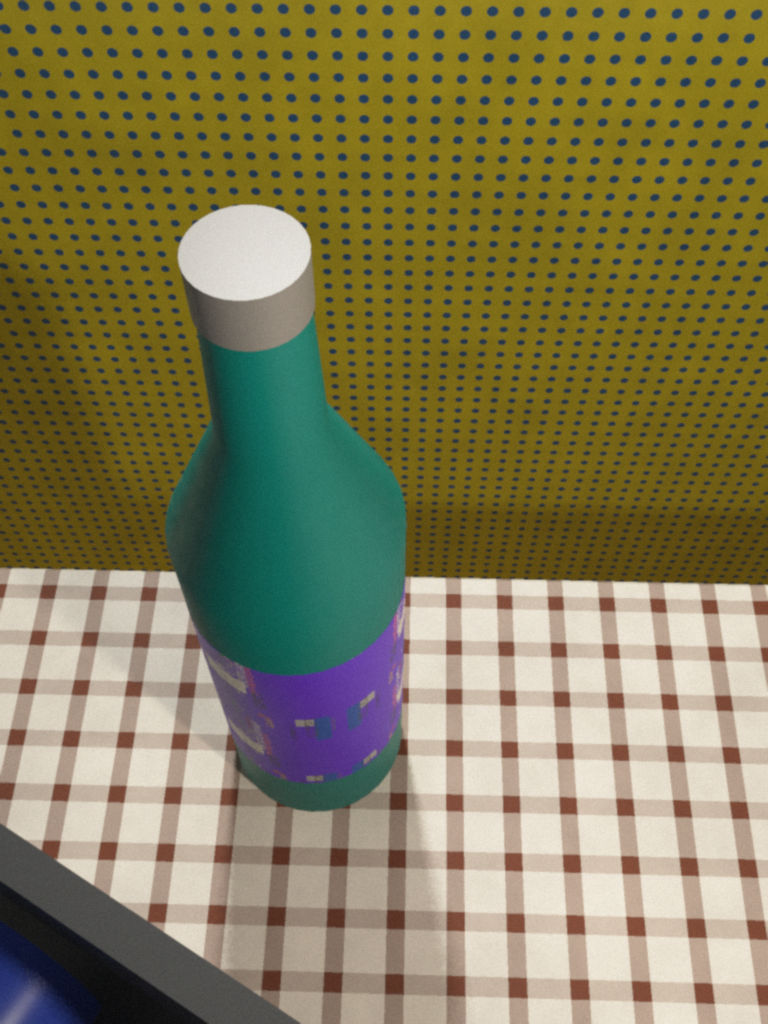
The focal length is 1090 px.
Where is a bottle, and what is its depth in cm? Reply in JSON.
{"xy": [286, 528], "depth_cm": 30.3}
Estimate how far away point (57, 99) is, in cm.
65.0
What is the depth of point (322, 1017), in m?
0.44
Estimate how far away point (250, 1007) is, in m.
0.28
